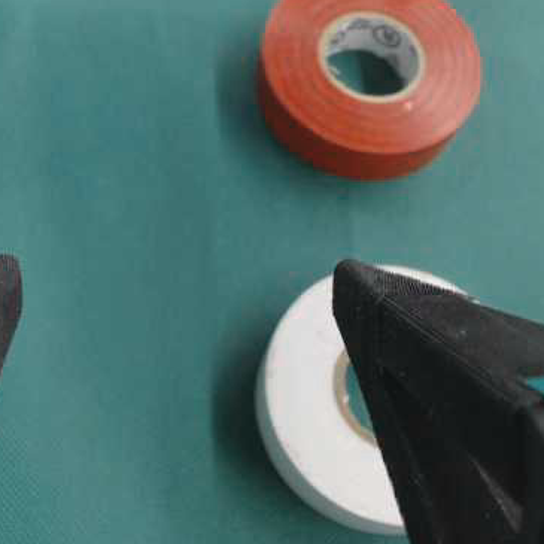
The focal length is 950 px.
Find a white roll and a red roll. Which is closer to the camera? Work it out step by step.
White roll: at (295, 412), depth ≈ 26.4 cm
Red roll: at (289, 82), depth ≈ 31.1 cm
Comparison: 26.4 < 31.1
Answer: white roll
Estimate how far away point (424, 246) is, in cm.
31.2
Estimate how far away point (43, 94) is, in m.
0.325
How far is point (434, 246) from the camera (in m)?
0.313
